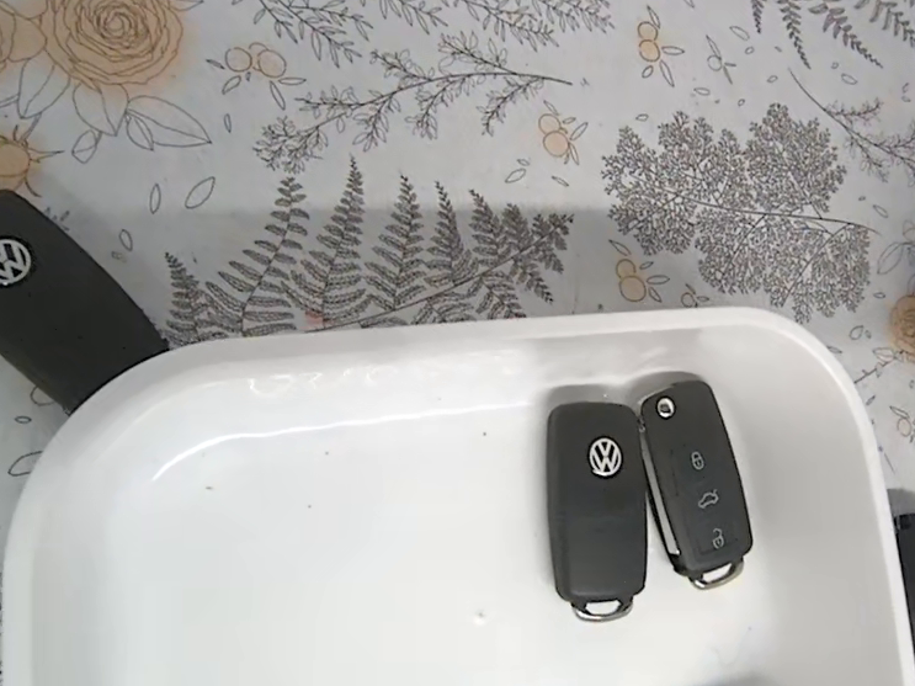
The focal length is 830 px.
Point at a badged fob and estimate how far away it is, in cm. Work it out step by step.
Position in the image: (589, 436)
Opposite edges: (549, 513), (643, 507)
Apparent size = √((643 − 549)² + (513 − 507)²) = 94 px
True size ≈ 3.3 cm
Depth = focal length × true size / apparent size = 830 × 3.3 / 94 = 29.1 cm
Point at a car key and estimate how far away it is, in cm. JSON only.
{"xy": [687, 446], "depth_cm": 30.1}
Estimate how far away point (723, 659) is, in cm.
31.1
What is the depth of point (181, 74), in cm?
27.4
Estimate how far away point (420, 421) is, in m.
0.280
